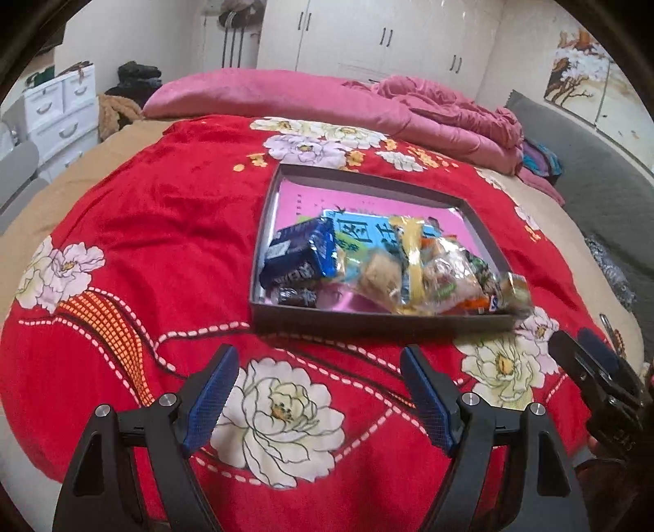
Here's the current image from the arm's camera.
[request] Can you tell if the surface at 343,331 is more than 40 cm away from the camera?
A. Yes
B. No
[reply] B
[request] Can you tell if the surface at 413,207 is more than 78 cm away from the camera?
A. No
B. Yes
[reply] A
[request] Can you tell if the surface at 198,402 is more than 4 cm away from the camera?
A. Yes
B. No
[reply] A
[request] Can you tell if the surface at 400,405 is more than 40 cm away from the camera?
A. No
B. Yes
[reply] A
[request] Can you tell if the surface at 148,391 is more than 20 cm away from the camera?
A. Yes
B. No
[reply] B
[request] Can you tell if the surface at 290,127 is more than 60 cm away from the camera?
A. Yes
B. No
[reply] B
